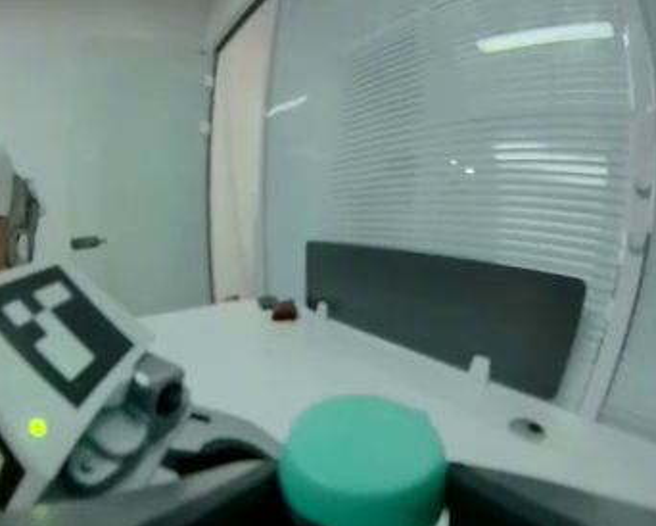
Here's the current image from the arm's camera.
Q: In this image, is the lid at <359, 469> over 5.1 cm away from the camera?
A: Yes.
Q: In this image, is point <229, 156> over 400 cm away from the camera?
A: No.
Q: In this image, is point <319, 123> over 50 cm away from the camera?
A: Yes.
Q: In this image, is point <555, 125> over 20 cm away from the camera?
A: Yes.
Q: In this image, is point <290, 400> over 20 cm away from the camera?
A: Yes.
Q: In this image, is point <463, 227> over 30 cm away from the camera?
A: Yes.
